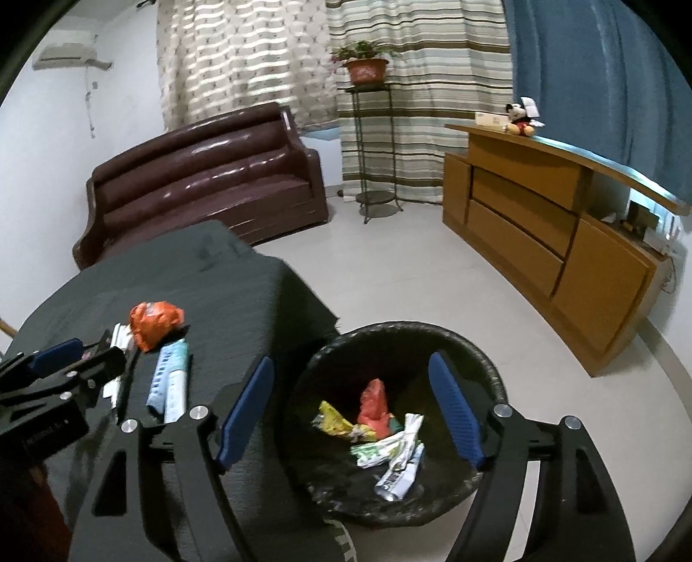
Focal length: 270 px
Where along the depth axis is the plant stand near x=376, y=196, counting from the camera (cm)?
Estimated at 184.5 cm.

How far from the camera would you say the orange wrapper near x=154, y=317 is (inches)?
It's about 7.5 in away.

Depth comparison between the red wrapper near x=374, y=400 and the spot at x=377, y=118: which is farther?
Looks like the spot at x=377, y=118.

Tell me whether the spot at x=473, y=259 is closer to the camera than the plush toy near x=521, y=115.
nope

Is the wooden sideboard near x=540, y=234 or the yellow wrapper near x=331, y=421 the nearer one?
Pretty sure it's the yellow wrapper.

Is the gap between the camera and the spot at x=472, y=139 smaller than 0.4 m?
nope

